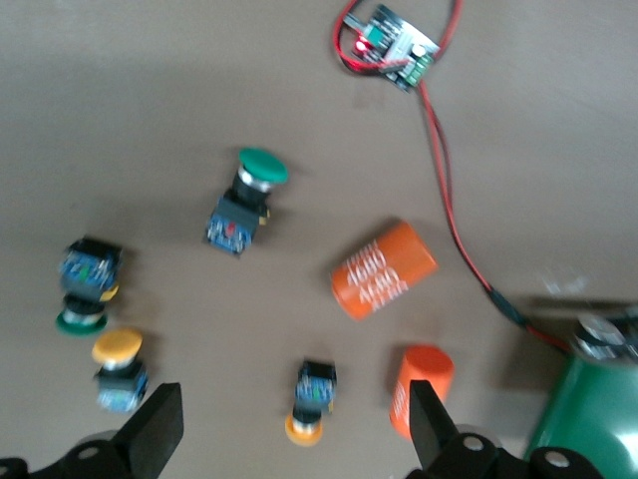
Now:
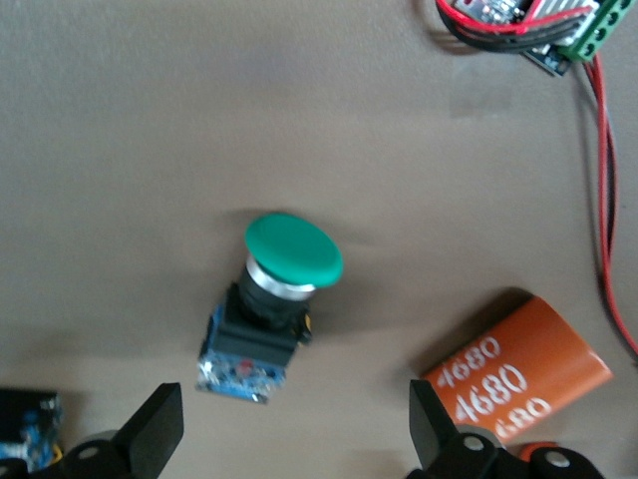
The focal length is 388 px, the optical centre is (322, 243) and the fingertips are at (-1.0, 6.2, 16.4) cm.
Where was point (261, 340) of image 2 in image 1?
[241, 211]
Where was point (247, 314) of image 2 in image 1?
[234, 197]
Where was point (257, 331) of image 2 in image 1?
[239, 206]
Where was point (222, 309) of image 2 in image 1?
[222, 197]
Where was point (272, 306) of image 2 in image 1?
[248, 192]
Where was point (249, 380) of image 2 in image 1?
[231, 239]
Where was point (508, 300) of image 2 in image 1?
[386, 222]
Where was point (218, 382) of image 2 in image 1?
[214, 238]
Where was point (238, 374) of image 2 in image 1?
[226, 234]
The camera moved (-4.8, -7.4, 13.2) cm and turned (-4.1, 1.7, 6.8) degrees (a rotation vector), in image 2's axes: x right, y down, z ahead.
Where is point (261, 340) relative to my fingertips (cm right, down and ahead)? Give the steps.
Same point in image 1: (241, 211)
Lens distortion: small
With the camera's turn undone = (241, 211) rotated by (4.1, -1.7, -6.8) degrees = (223, 193)
Shift in y = 193 - 340 = -147 px
Pixels from centre = 193 - 243 = -50 px
Depth = (focal length × move down - pixels from centre × move ahead) / shift = (388 × (-7.4) - (-50) × 13.2) / (-147) = (-2871.2 - (-660)) / (-147) = -2211.2 / (-147) = 15.0 cm
Right of the camera = (x - centre x) × depth / focal length = (261 - 322) × 15.0 / 388 = -2.4 cm
Down from the camera = (y - centre y) × depth / focal length = (340 - 243) × 15.0 / 388 = 3.8 cm
Offset = (right, down, depth) - fingertips = (-2.4, 3.8, 15.0) - (-1.0, 6.2, 16.4) = (-1.4, -2.4, -1.4) cm
Between the fingers? no
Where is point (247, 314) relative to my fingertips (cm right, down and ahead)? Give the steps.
Same point in image 1: (234, 197)
Lens distortion: small
With the camera's turn undone = (234, 197) rotated by (4.1, -1.7, -6.8) degrees = (214, 180)
Shift in y = 180 - 314 = -134 px
Pixels from centre = 180 - 243 = -63 px
Depth = (focal length × move down - pixels from centre × move ahead) / shift = (388 × (-7.4) - (-63) × 13.2) / (-134) = (-2871.2 - (-831.6)) / (-134) = -2039.6 / (-134) = 15.2 cm
Right of the camera = (x - centre x) × depth / focal length = (247 - 322) × 15.2 / 388 = -2.9 cm
Down from the camera = (y - centre y) × depth / focal length = (314 - 243) × 15.2 / 388 = 2.8 cm
Offset = (right, down, depth) - fingertips = (-2.9, 2.8, 15.2) - (-1.0, 6.2, 16.4) = (-1.9, -3.4, -1.2) cm
Between the fingers? no
